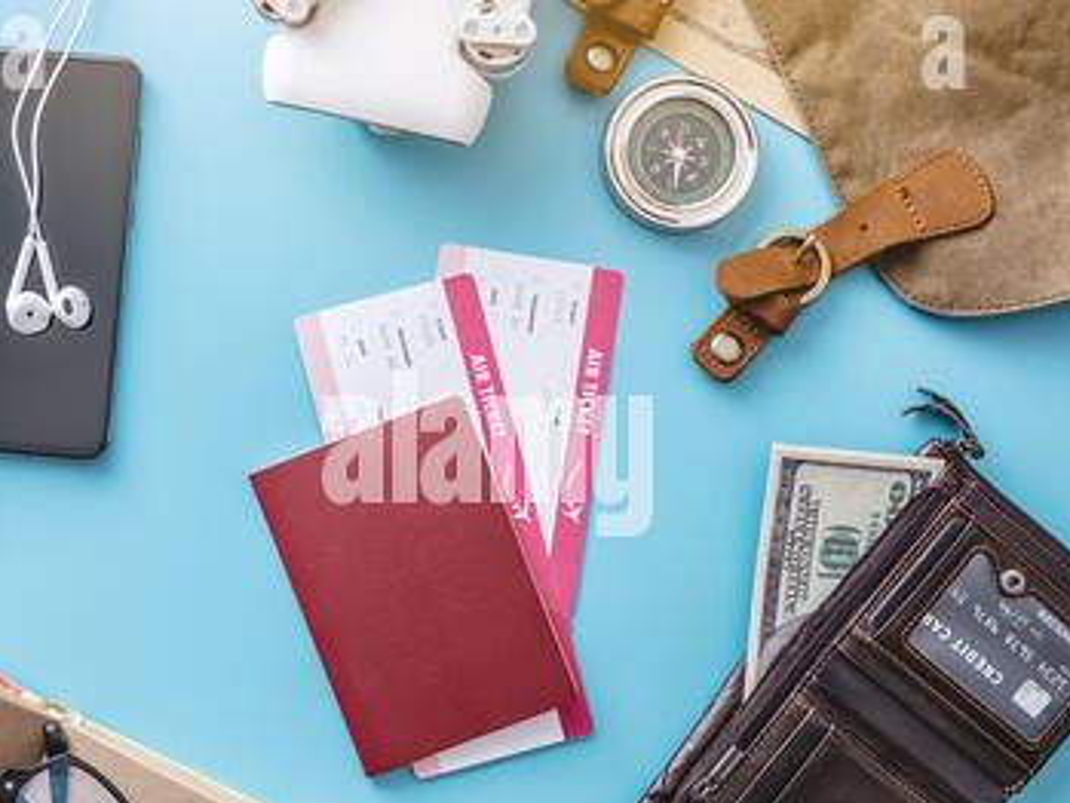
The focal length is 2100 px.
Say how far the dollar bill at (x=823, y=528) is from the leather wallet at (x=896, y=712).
~7.6 cm
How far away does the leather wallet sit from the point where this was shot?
~81.0 cm
